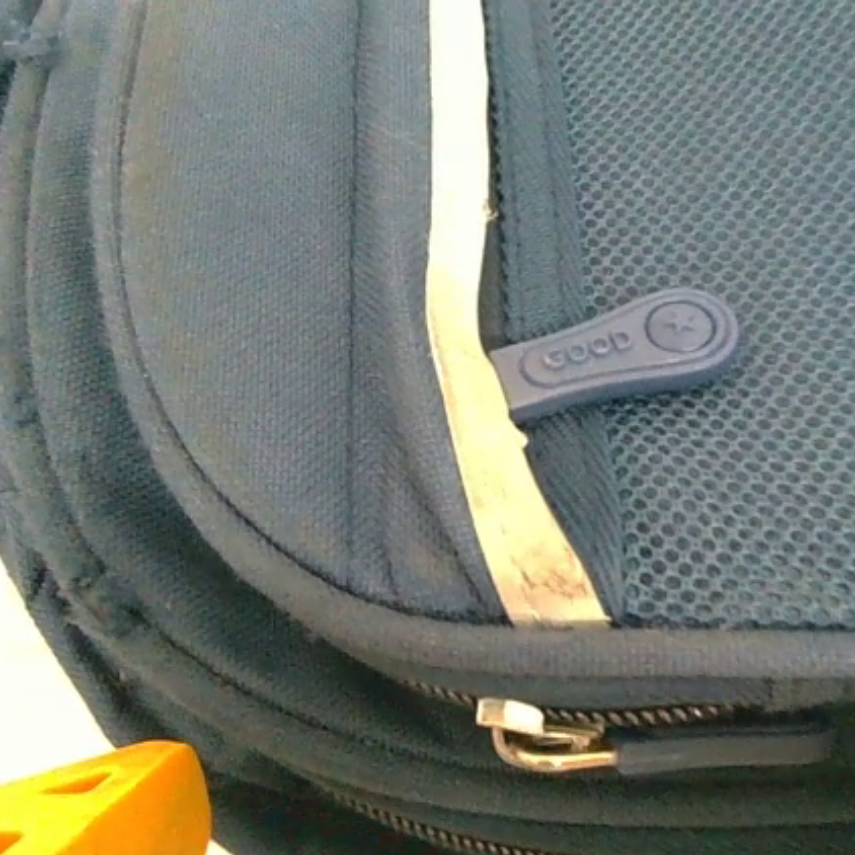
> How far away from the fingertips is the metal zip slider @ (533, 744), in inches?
0.4 inches
